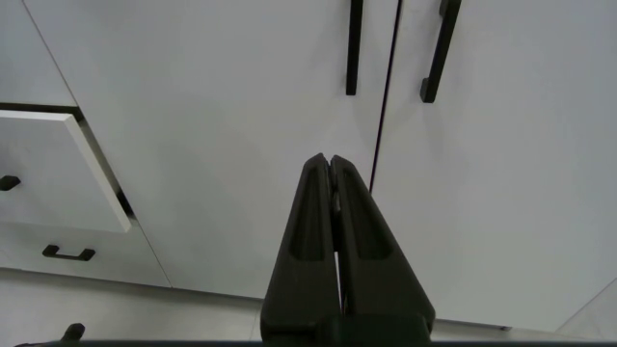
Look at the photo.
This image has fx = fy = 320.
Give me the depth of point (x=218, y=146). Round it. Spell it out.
forty centimetres
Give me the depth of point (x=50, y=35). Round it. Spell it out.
thirty-four centimetres
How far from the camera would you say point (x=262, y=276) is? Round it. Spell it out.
fifty-eight centimetres
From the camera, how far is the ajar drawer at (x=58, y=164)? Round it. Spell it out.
forty-six centimetres
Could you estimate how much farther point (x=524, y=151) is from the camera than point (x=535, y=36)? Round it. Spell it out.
seven centimetres
